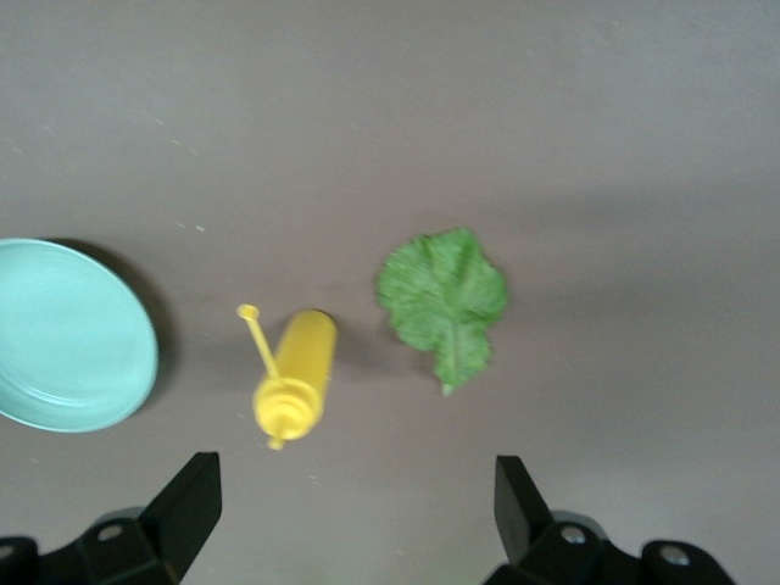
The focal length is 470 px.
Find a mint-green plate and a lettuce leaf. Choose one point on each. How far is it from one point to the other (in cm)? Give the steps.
Mint-green plate: pixel (77, 334), depth ~ 46.0 cm
Lettuce leaf: pixel (443, 293), depth ~ 45.0 cm
Difference across the image ~ 36.0 cm
Depth difference = 46.0 - 45.0 = 1.0 cm
Distance = sqrt(difference across the image**2 + depth difference**2) = sqrt(36.0**2 + 1.0**2) = 36.0 cm
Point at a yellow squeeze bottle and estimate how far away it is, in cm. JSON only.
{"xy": [288, 401], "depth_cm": 32.6}
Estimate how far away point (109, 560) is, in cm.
9.7
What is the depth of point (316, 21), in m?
0.383
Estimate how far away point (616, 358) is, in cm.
49.0
